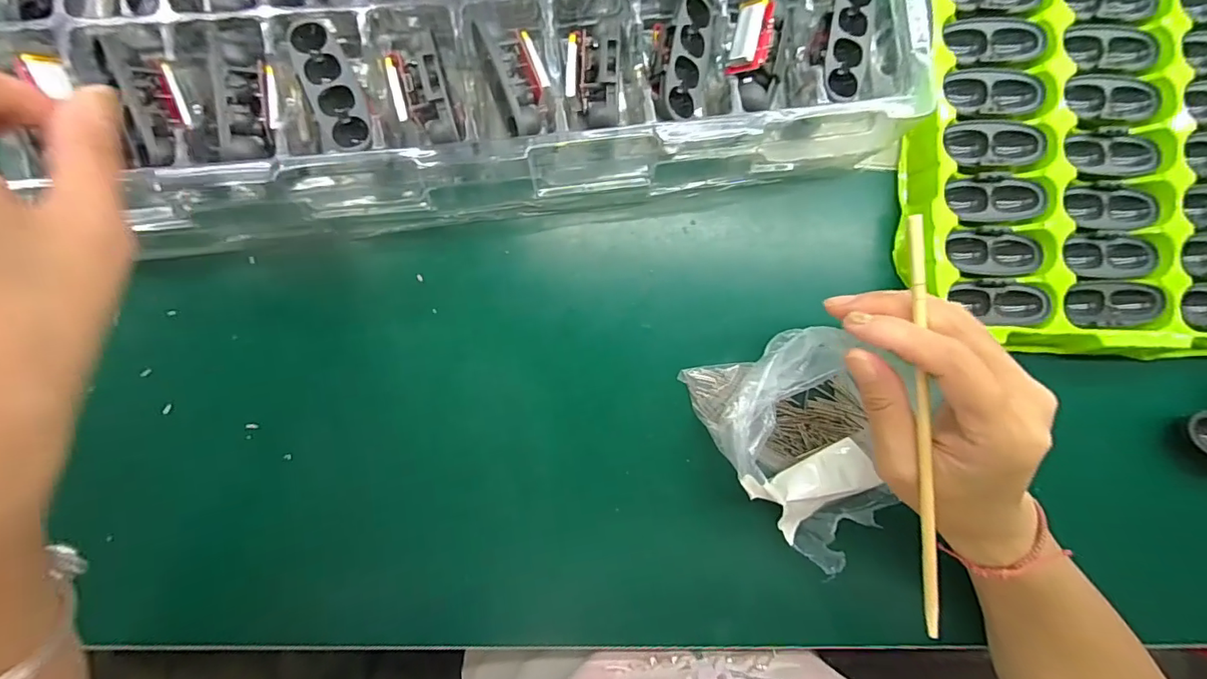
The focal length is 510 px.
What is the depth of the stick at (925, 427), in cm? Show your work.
Opposite edges: (917, 213), (933, 638)
True size ≈ 18.9 cm
Apparent size = √((933 − 917)² + (638 − 213)²) = 425 px
Distance from the camera = focal length × true size ÷ apparent size = 510 × 18.9 ÷ 425 = 22.7 cm
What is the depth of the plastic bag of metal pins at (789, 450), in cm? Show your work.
Opposite edges: (763, 351), (845, 564)
True size ≈ 13.4 cm
Apparent size = √((845 − 763)² + (564 − 351)²) = 228 px
Distance from the camera = focal length × true size ÷ apparent size = 510 × 13.4 ÷ 228 = 30.0 cm
